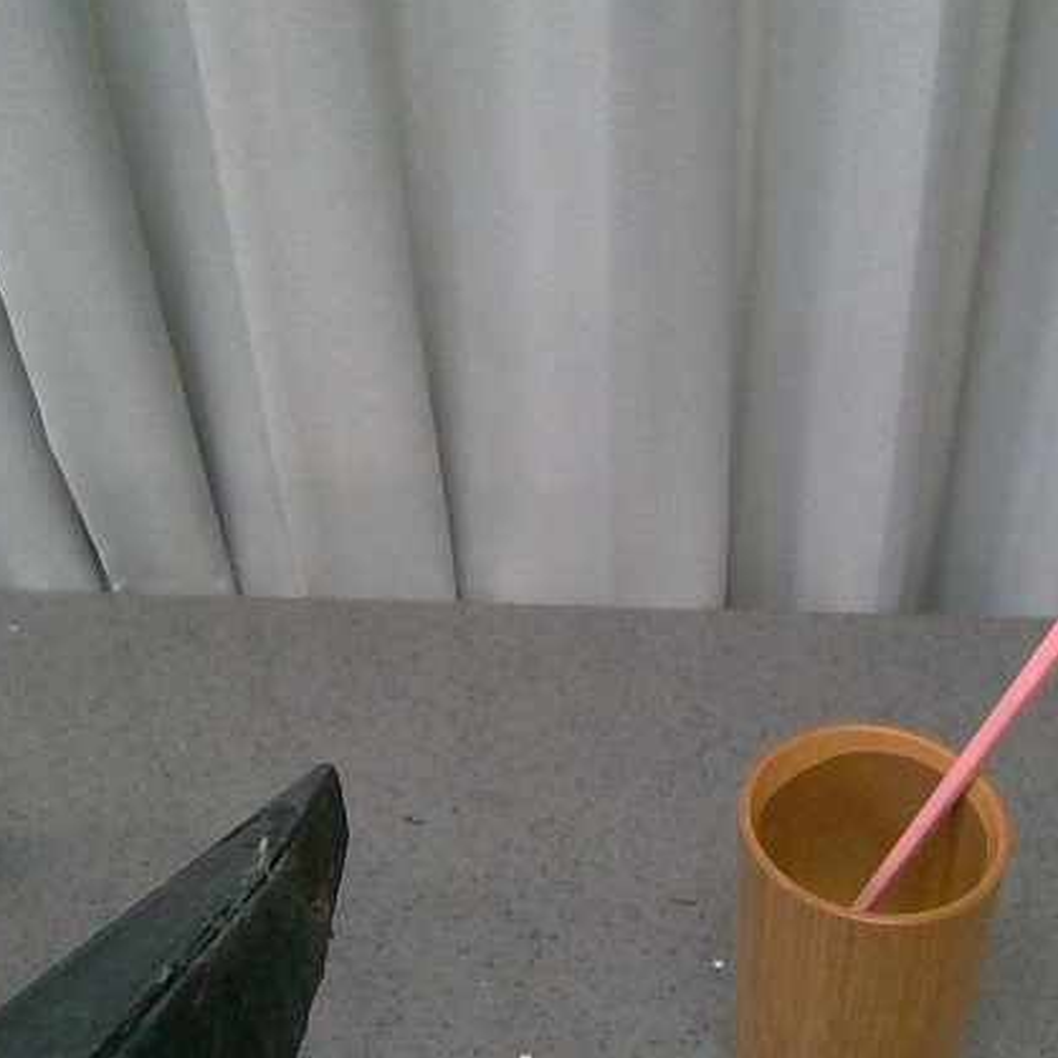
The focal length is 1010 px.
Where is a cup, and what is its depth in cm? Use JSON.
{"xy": [849, 998], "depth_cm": 29.6}
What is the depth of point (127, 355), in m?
0.556
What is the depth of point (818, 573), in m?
0.642
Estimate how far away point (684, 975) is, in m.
0.408
